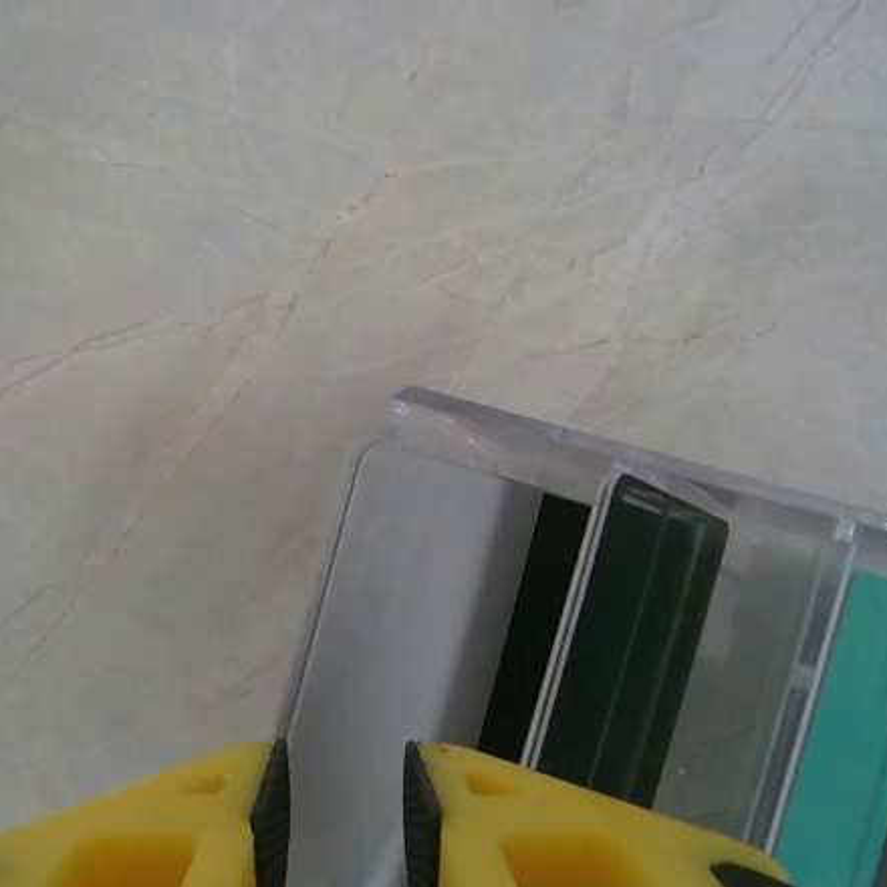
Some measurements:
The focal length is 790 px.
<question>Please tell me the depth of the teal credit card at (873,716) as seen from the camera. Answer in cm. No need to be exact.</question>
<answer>12</answer>
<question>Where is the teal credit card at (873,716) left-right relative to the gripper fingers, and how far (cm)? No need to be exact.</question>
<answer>right: 8</answer>
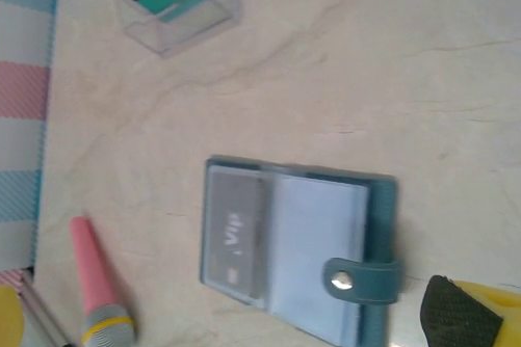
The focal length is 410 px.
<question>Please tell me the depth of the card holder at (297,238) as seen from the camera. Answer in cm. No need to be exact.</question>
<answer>26</answer>
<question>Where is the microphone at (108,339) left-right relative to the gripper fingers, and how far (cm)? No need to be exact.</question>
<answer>left: 11</answer>
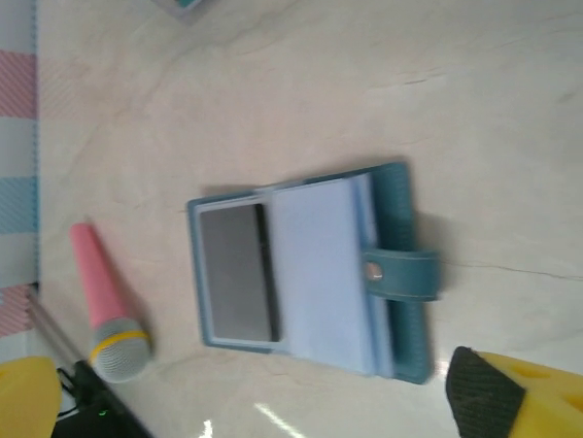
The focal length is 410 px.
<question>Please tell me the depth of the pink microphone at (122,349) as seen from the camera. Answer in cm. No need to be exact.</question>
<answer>35</answer>
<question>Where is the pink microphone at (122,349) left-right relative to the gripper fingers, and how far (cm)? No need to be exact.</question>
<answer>left: 11</answer>
